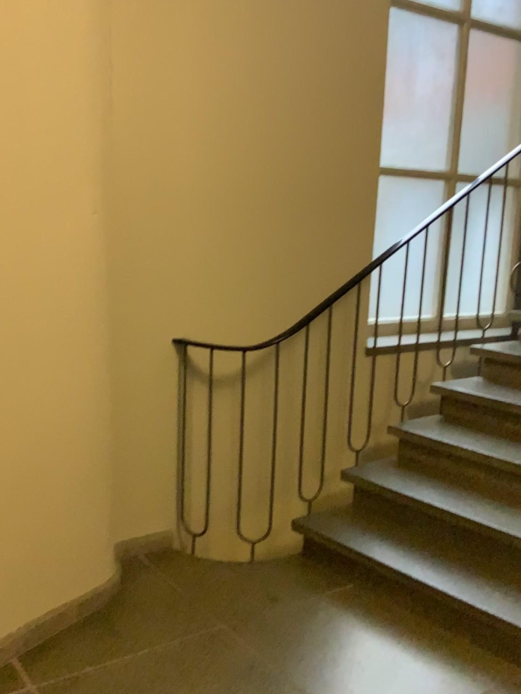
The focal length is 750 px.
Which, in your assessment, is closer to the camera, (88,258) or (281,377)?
(88,258)

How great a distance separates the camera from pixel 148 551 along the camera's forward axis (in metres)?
3.10

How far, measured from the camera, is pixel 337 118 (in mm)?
3451

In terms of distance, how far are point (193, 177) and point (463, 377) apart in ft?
6.14

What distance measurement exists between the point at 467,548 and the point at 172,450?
1251 mm

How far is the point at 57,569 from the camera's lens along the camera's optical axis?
2.52 meters

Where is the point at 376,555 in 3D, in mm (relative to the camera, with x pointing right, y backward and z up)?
(442, -2858, -798)

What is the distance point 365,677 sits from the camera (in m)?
2.33

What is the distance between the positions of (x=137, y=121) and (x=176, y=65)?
293 millimetres

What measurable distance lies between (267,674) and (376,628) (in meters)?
0.48

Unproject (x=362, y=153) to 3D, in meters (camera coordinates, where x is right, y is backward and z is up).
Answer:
(0.48, -3.56, 0.92)

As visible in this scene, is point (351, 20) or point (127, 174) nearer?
point (127, 174)

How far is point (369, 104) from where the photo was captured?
355cm

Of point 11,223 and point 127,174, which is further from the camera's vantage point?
point 127,174

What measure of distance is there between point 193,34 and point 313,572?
87.1 inches

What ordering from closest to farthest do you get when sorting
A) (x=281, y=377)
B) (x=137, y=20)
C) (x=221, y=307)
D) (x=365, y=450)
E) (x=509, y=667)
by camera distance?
1. (x=509, y=667)
2. (x=137, y=20)
3. (x=221, y=307)
4. (x=281, y=377)
5. (x=365, y=450)

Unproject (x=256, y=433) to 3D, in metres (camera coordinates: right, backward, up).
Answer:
(-0.02, -3.45, -0.40)

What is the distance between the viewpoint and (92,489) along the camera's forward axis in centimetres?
264

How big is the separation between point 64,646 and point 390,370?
2.16m

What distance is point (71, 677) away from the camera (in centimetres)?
224

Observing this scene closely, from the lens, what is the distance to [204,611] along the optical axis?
2681 millimetres

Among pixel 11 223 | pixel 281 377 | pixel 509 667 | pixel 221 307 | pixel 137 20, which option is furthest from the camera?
pixel 281 377

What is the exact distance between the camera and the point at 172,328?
3.08 m
